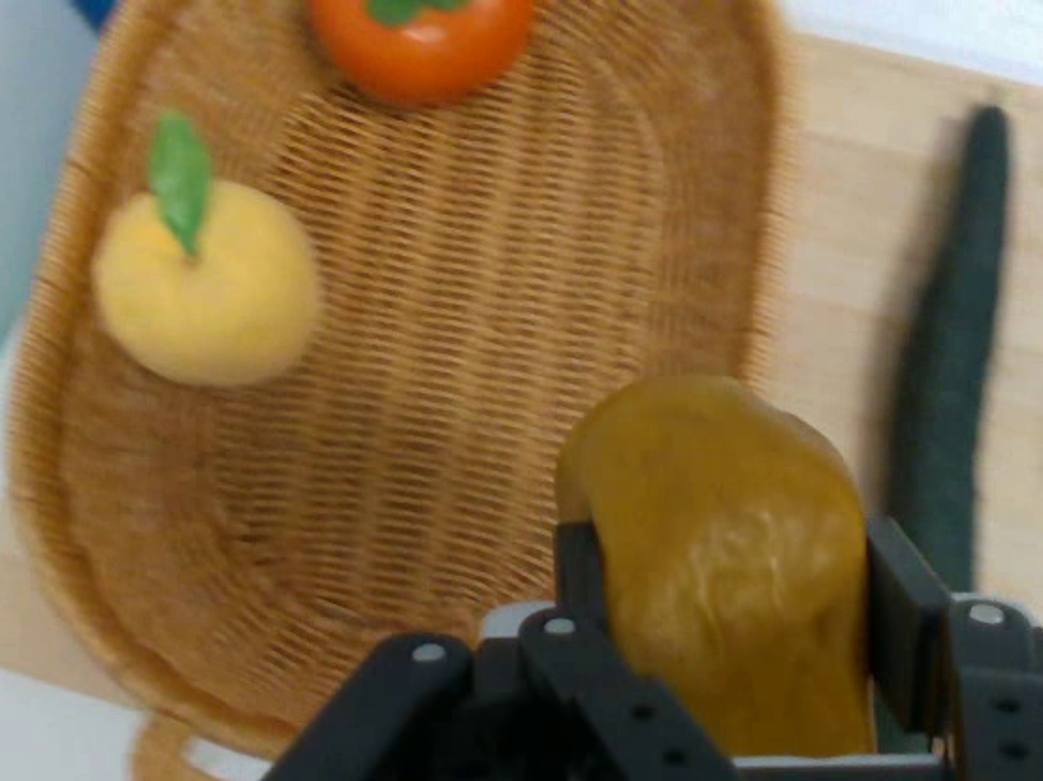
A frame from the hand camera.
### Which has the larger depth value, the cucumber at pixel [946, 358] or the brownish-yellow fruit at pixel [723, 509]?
the cucumber

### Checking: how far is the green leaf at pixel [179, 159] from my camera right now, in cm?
roughly 41.2 cm

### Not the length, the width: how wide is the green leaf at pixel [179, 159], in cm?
roughly 2.1 cm

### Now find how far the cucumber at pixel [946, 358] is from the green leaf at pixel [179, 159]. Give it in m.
roughly 0.295 m

